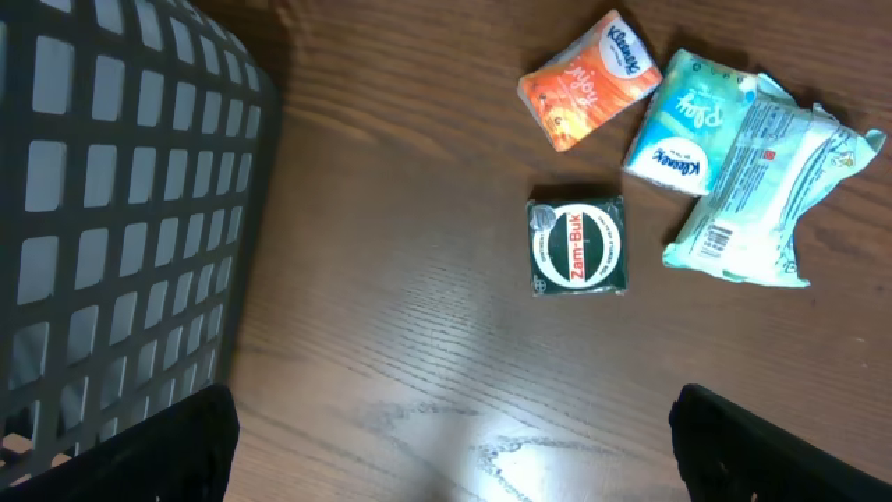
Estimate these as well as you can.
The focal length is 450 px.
**With the camera's leftward direction counted as positive, is the sideways correction the gripper needs to line up with the white-green wipes pack at (797, 152) positive or negative?**
Negative.

**If the photo were rotated 90 degrees clockwise, would the white-green wipes pack at (797, 152) appear above or below the orange Kleenex pack at (602, 74)?**
Below.

**With y pointing up, when moving the mouse from the white-green wipes pack at (797, 152) to the orange Kleenex pack at (602, 74), is the vertical offset positive or negative?**
Positive.

